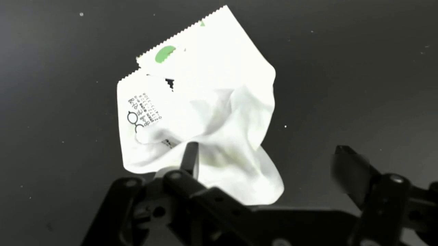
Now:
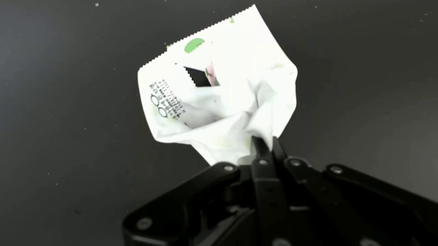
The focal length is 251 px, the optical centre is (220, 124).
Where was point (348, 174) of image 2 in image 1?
on the gripper
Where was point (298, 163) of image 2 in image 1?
on the gripper
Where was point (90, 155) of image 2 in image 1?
[67, 169]
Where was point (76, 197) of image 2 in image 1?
[50, 212]
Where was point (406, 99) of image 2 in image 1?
[402, 132]
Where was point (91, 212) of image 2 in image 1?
[65, 227]
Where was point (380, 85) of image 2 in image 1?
[375, 116]
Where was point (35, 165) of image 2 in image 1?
[8, 176]
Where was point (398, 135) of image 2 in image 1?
[392, 168]
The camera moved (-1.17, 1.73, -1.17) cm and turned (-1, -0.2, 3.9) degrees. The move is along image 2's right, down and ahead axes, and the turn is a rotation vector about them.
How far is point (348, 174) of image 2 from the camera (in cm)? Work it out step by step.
In image 1: it moves with the camera, so can't triangulate
Depth ≈ 11.6 cm
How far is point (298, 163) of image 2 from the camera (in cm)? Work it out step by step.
In image 1: it moves with the camera, so can't triangulate
Depth ≈ 12.8 cm
